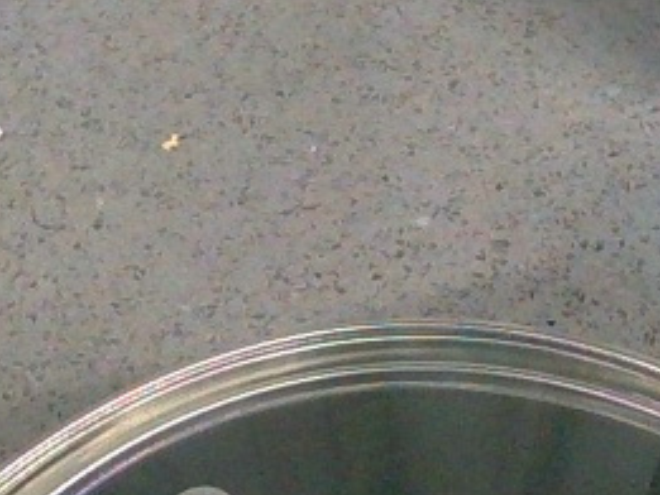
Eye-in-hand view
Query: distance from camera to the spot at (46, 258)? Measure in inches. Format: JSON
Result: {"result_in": 11.3}
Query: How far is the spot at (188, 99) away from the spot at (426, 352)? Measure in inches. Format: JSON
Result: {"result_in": 7.8}
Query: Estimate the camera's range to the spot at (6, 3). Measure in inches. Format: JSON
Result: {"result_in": 14.7}
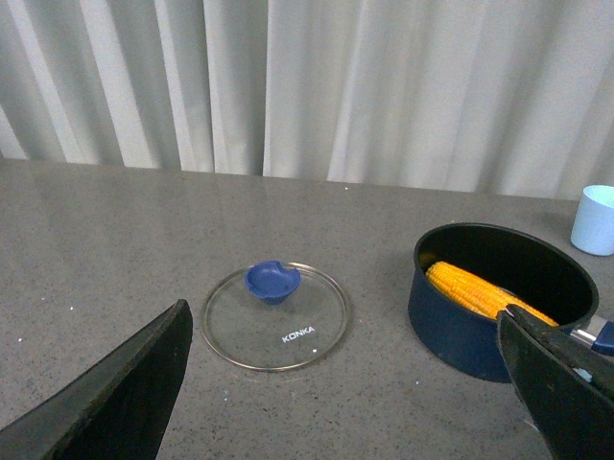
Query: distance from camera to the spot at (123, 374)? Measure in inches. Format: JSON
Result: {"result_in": 2.8}
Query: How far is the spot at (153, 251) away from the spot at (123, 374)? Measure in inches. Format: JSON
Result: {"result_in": 20.3}
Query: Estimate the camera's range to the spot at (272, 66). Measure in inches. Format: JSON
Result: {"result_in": 25.2}
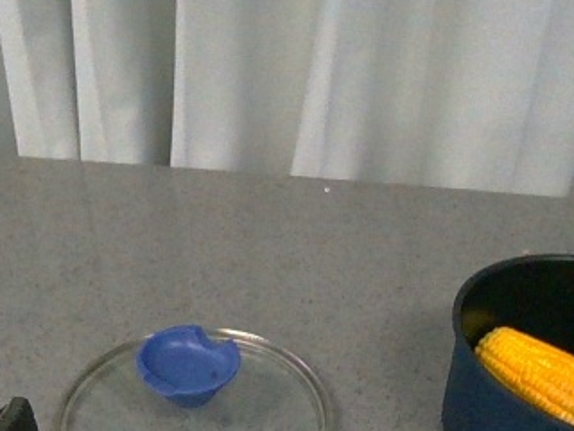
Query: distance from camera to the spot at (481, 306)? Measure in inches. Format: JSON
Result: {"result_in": 17.7}
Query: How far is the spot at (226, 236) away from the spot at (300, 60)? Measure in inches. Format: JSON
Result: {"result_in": 7.8}
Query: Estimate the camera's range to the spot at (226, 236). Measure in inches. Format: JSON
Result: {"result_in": 25.6}
